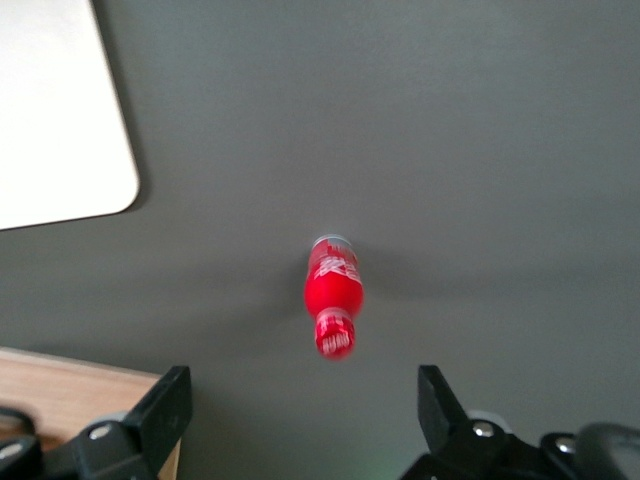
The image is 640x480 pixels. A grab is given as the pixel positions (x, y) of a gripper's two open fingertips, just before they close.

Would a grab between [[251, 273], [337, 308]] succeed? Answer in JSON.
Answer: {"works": false, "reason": "finger_hits_object"}

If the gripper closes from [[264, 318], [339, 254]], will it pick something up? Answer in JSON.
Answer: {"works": false, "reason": "misses"}

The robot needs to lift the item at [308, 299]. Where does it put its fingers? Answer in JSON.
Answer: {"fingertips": [[290, 301], [382, 325]]}

